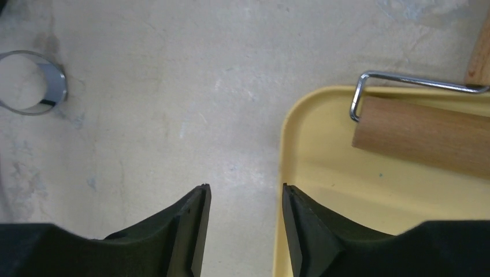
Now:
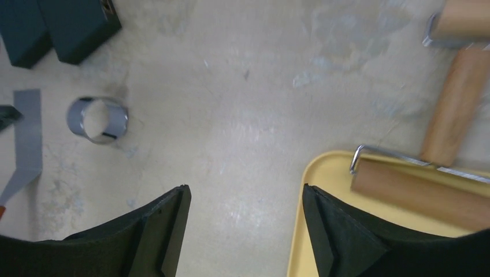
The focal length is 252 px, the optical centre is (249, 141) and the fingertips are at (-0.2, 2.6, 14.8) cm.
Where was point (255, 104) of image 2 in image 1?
[210, 34]
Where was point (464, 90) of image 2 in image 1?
out of view
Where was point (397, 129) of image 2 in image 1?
[427, 40]
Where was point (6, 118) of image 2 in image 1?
out of view
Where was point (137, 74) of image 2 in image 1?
[64, 17]
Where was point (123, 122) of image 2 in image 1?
[62, 84]
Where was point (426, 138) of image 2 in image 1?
[476, 50]
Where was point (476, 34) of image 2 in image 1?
out of view
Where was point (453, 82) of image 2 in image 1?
out of view
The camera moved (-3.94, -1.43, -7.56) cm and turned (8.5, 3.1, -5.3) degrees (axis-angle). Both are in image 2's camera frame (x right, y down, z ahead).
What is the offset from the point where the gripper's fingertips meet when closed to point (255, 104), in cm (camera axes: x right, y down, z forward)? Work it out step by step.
Match in image 1: (210, 34)
Lens distortion: small
Corrected for the turn = (210, 34) rotated by (-8.5, -3.1, 5.3) degrees = (206, 71)
Disparity in x = 206 - 255 = -49 px
Pixels from centre = 206 - 249 = -43 px
Depth = (focal length × move right - pixels from centre × move ahead) / disparity = (252 × (-3.94) - (-43) × (-7.56)) / (-49) = (-992.88 - 325.08) / (-49) = -1317.96 / (-49) = 26.9 cm
Right of the camera = (x - centre x) × depth / focal length = (255 - 249) × 26.9 / 252 = 0.6 cm
Down from the camera = (y - centre y) × depth / focal length = (104 - 141) × 26.9 / 252 = -3.9 cm
From the fingertips = (right, down, depth) - fingertips = (0.6, -3.9, 26.9) - (-0.2, 2.6, 14.8) = (0.8, -6.5, 12.1) cm
Between the fingers? no
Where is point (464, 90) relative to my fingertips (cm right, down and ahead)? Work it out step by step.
Match in image 1: out of view, so can't triangulate
Depth ≈ 18.4 cm
Right of the camera ≈ 16.0 cm
Down from the camera ≈ -3.8 cm
From the fingertips = (right, down, depth) - fingertips = (16.0, -3.8, 18.4) - (-0.2, 2.6, 14.8) = (16.2, -6.4, 3.6) cm
Between the fingers? no
